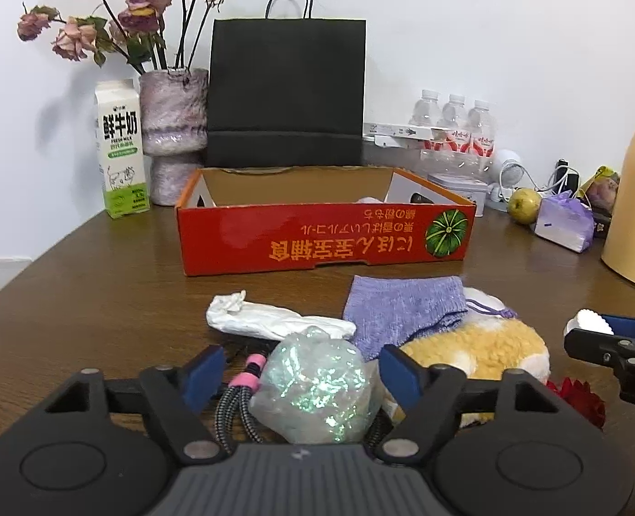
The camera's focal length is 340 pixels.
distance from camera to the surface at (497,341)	0.16 m
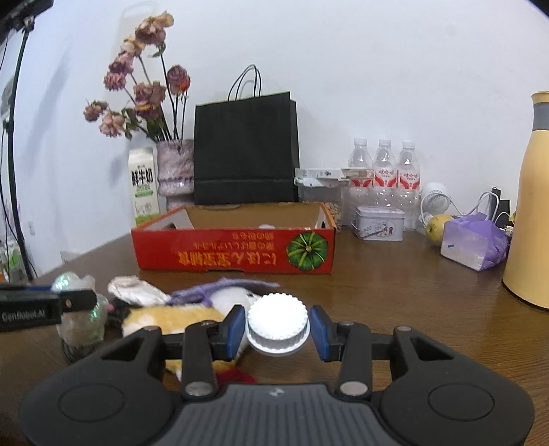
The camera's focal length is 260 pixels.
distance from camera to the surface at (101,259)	0.47 m
